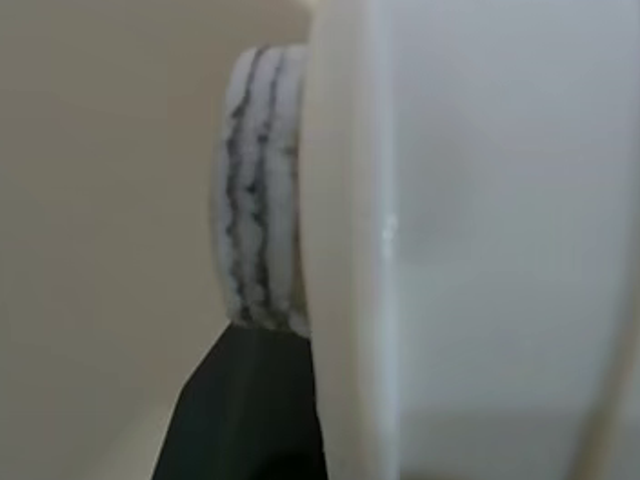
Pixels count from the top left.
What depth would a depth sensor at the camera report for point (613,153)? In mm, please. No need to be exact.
52 millimetres
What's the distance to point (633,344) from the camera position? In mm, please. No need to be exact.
54 millimetres
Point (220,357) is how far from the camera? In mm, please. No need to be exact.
73 millimetres
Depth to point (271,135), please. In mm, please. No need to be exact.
60 millimetres
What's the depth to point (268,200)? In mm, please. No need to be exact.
60 millimetres
